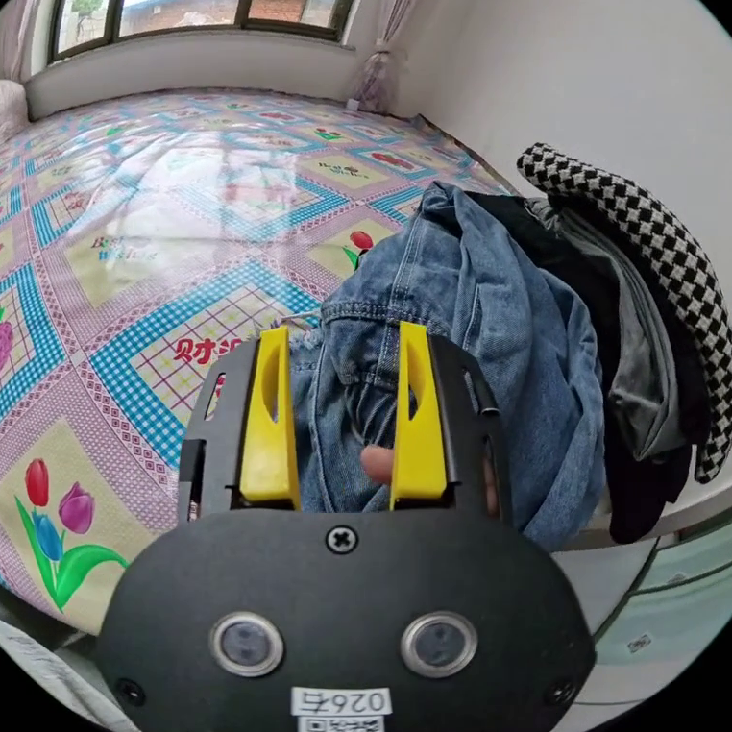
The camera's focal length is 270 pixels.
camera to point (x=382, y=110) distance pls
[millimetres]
1128
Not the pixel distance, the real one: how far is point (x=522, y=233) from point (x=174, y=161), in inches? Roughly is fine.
26
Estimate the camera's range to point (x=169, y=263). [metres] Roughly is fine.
0.26
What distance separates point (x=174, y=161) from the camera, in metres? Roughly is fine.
0.37
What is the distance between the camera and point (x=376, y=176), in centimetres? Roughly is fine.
55
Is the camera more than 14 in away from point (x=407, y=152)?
yes
